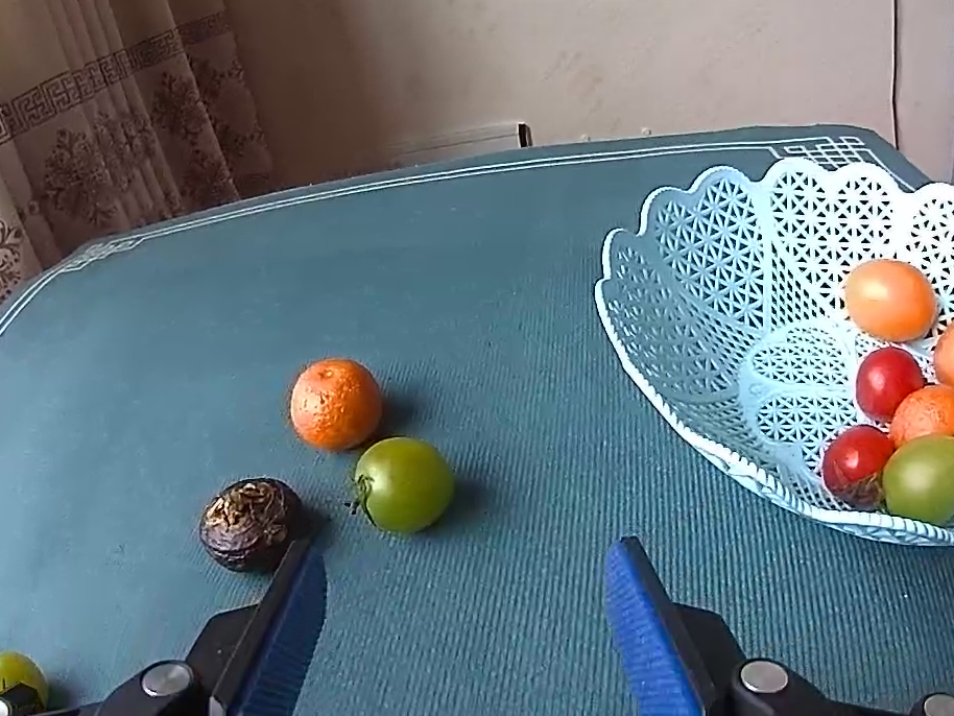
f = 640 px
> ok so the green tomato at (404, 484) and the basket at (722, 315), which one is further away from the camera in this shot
The basket.
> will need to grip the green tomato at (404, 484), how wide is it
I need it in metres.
0.03m.
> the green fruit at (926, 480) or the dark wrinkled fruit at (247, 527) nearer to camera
The green fruit.
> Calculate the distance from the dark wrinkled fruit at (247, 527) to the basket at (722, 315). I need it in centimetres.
22cm.
